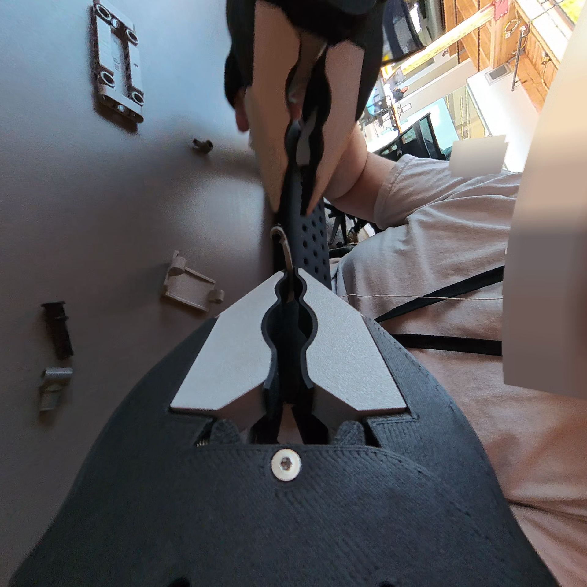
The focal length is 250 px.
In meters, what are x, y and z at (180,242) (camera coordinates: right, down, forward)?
(-0.076, -0.034, 0.165)

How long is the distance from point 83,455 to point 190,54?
0.302 metres

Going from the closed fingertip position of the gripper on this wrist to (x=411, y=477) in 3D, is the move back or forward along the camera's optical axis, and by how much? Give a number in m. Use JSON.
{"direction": "back", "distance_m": 0.105}

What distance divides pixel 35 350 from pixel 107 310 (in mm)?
30

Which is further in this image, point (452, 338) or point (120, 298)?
point (452, 338)

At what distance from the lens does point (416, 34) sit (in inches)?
39.82

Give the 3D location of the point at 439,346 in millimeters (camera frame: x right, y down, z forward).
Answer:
(162, 58, 273)

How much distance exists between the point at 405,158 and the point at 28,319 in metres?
0.486

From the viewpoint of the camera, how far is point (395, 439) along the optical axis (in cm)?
5.8

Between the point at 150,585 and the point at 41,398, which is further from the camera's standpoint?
the point at 41,398

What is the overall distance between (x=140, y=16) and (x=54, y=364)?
0.246 meters

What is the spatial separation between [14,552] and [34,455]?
0.029m

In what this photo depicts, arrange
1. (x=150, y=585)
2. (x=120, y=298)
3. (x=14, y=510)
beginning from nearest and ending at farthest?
(x=150, y=585) < (x=14, y=510) < (x=120, y=298)

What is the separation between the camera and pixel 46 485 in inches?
3.65

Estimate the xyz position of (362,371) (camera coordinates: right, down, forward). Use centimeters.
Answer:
(2.1, 2.4, 7.4)

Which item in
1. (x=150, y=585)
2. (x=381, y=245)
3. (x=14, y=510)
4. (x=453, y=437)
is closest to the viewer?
(x=150, y=585)

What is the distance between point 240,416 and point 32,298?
104mm

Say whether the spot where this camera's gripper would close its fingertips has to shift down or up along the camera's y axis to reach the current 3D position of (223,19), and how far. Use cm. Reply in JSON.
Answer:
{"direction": "up", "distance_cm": 29.7}

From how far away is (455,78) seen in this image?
4955mm

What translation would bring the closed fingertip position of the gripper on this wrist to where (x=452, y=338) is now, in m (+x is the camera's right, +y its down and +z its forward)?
(0.174, 0.064, 0.116)

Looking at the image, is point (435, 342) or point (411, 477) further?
point (435, 342)

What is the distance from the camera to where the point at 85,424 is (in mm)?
106

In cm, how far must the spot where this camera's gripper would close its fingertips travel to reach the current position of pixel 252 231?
10.1

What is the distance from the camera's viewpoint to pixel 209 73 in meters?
0.236

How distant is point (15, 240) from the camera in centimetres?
10.1

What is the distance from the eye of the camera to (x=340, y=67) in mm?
143

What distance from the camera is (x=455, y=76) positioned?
4.953m
